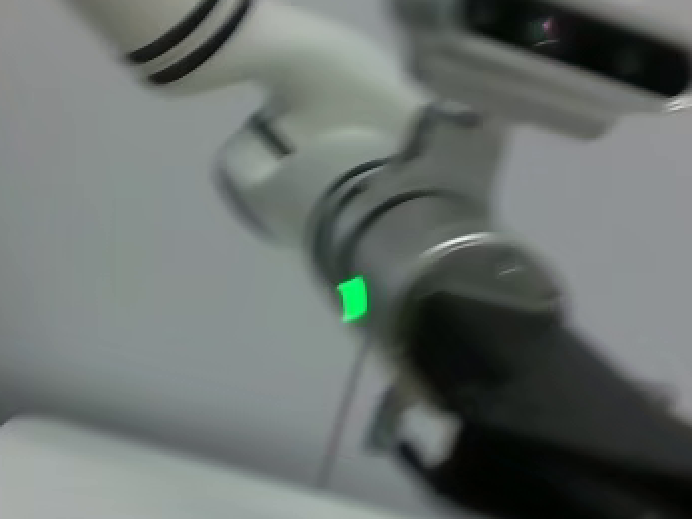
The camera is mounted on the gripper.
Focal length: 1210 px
(1) 100 cm: is point column 231, row 371 farther than that from the camera? Yes or no?
Solution: no
(2) Where along the depth axis is point column 283, row 85, counting from the camera in cm? Digits only.
Solution: 47.7
(3) Where along the depth axis is point column 111, row 427, counting from the camera in cm? Digits only.
Solution: 76.0
(4) What's the z-distance of point column 45, row 307 from the camera in cm? Digits only.
Solution: 74.1
(5) depth of point column 127, row 109
I need it in cm. Digits only.
Solution: 71.8
